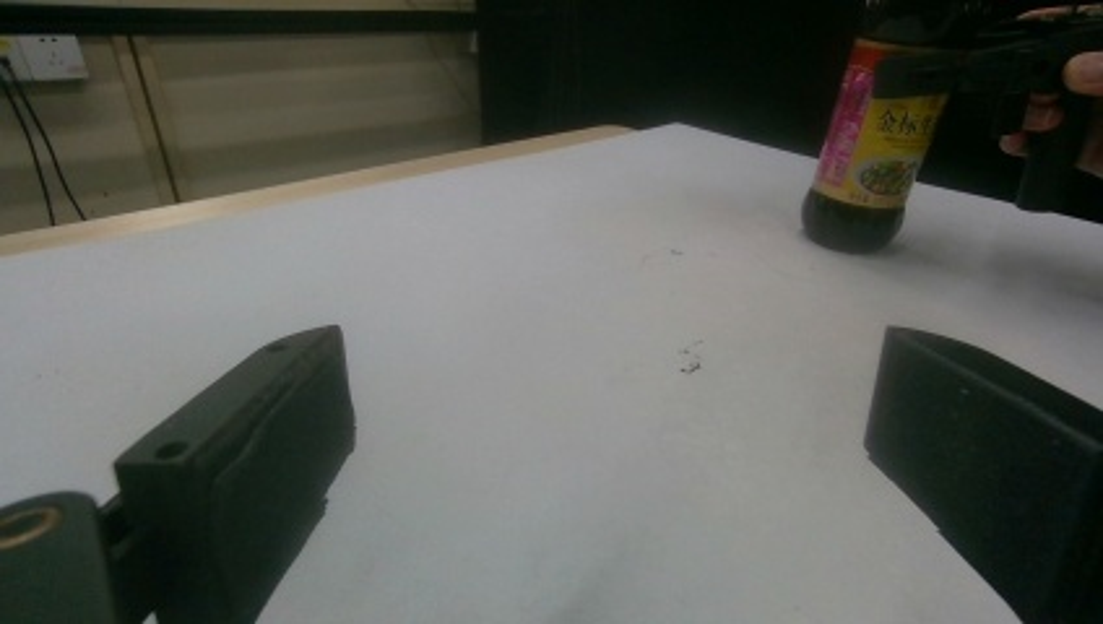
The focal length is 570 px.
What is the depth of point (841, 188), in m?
0.369
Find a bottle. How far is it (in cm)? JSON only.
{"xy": [883, 128], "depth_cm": 34.2}
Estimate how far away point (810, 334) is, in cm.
29.6
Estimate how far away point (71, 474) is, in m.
0.189
